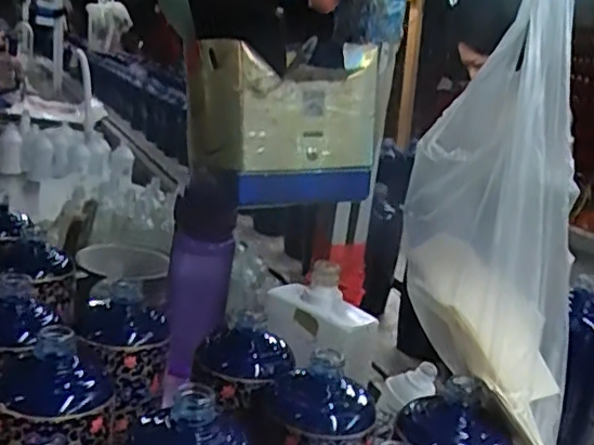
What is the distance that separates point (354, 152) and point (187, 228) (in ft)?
0.82

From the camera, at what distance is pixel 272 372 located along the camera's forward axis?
0.52 m

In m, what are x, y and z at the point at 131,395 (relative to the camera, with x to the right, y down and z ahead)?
(-0.133, 0.139, 0.544)

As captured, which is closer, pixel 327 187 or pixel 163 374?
pixel 163 374

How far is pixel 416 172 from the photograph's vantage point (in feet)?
1.67

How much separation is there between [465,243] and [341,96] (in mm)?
187

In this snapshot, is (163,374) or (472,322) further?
(163,374)

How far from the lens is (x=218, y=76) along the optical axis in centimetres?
58.1

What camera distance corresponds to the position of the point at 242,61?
553 mm

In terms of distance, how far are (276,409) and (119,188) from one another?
87.5 centimetres

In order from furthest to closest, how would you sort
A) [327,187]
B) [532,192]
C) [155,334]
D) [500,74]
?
[327,187], [155,334], [500,74], [532,192]

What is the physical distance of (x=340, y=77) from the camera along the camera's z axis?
58.4 centimetres

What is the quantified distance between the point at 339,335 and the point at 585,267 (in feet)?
3.02

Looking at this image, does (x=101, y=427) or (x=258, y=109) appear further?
(x=258, y=109)

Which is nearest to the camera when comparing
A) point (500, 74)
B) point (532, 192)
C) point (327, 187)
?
point (532, 192)

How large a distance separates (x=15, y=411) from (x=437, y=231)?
0.32m

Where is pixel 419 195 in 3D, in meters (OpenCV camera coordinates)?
(0.092, -0.020, 0.513)

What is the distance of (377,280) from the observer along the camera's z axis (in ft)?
3.32

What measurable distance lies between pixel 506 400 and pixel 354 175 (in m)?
0.26

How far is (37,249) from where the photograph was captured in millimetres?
674

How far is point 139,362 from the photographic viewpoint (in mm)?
539

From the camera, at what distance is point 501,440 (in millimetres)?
457

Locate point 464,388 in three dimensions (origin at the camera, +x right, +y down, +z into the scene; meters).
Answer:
(0.115, 0.113, 0.466)
